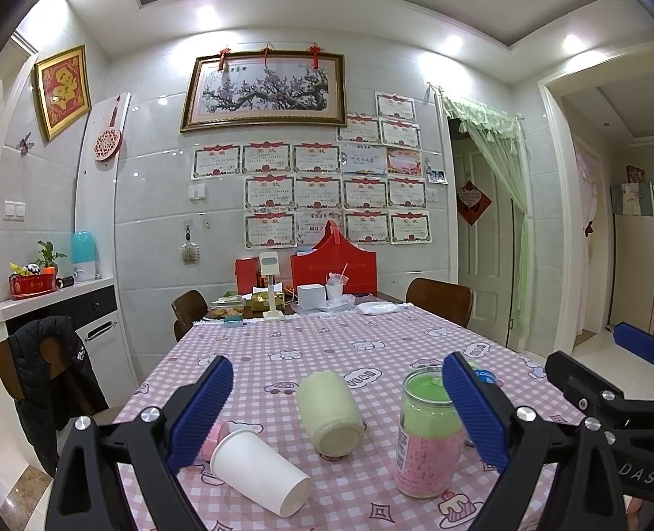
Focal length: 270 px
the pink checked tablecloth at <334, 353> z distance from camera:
0.62 m.
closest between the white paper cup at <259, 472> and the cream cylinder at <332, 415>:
The white paper cup.
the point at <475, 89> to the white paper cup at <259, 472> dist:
2.53 m.
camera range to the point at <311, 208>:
1.47 m.
